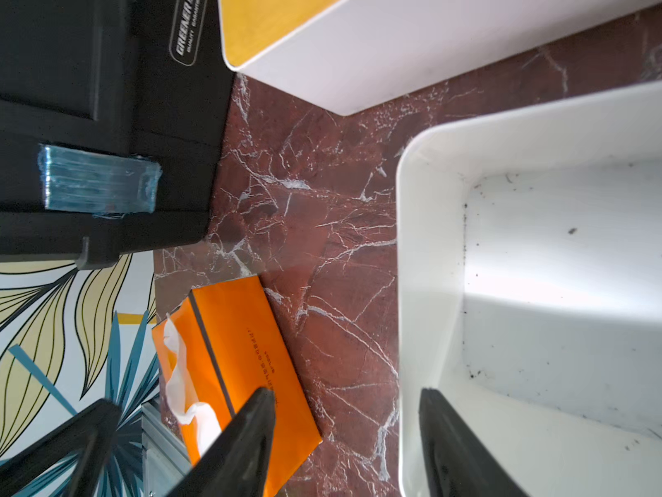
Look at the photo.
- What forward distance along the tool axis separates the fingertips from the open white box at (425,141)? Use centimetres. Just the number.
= 3.7
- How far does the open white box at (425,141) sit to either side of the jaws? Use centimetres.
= right: 2.7
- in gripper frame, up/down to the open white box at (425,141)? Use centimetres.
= up: 7.4
